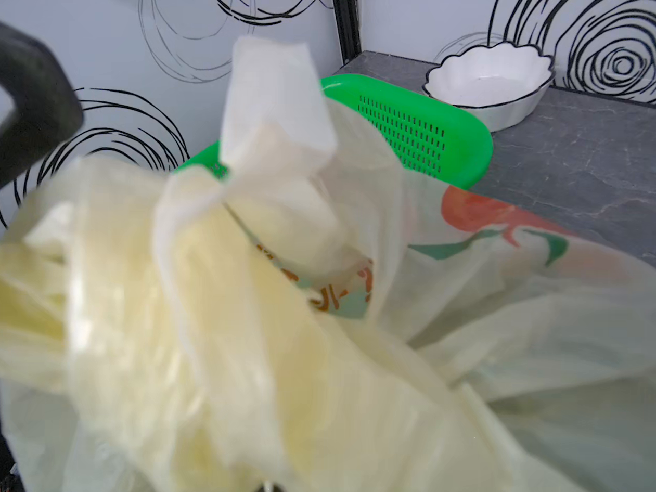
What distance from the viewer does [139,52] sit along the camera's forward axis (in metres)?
0.497

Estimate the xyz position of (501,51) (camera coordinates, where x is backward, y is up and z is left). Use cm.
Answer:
(-51.8, 24.3, -22.5)

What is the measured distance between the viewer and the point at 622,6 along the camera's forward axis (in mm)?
458

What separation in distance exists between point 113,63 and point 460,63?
50.7 cm

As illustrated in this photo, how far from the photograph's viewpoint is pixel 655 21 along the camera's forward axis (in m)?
0.448

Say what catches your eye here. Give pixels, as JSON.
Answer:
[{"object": "knot", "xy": [190, 261]}]

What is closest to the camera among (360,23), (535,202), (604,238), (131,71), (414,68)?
(604,238)

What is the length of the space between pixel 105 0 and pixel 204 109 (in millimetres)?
205

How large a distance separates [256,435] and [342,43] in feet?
2.596

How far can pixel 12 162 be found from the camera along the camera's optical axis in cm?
6.2

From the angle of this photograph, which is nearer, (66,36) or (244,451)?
(244,451)

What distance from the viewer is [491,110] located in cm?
44.6

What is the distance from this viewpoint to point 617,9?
46.3 centimetres

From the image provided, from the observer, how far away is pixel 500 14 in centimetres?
54.4

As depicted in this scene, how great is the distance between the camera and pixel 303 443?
0.290 feet

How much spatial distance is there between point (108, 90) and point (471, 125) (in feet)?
1.650

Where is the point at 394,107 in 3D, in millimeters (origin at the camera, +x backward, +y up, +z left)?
(-411, 145, -70)

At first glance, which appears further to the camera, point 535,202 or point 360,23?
point 360,23
